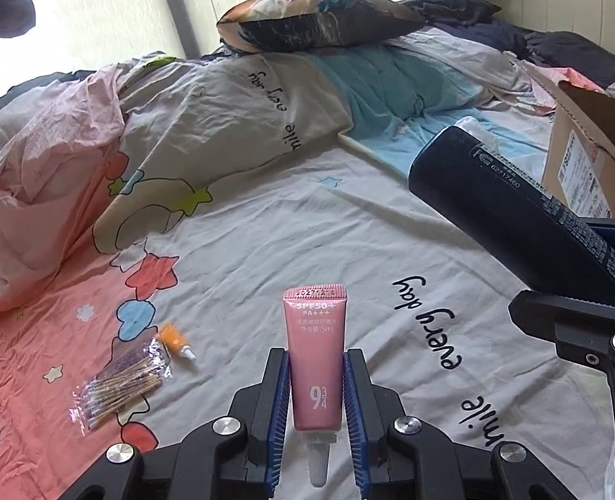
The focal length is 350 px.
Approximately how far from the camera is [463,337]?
0.29 meters

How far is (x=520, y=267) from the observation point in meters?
0.10

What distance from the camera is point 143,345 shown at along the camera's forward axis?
13.82 inches

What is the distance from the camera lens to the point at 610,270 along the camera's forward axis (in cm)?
8.4

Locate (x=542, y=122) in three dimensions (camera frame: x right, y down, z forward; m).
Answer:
(0.452, -0.257, 0.538)

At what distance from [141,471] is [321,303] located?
3.37 inches

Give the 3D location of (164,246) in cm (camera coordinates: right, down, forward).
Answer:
(-19.8, -0.7, 45.8)

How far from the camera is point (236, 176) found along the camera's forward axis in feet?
1.74

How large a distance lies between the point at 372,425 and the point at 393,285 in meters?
0.28

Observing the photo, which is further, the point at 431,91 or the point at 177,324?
the point at 431,91

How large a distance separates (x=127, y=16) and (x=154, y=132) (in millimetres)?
910

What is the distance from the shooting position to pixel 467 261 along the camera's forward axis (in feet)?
1.14

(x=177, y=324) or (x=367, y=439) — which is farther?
(x=177, y=324)

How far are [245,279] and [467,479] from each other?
0.35 metres

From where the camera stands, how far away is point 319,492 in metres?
0.22

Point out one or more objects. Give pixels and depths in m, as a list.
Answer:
- small pink sunscreen tube (314, 354): 0.117 m
- small orange tube (175, 340): 0.337 m
- bunched quilt (156, 121): 0.508 m
- dark pillow (316, 18): 0.541 m

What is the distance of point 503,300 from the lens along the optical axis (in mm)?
304

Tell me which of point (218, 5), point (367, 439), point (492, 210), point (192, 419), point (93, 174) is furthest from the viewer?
point (218, 5)
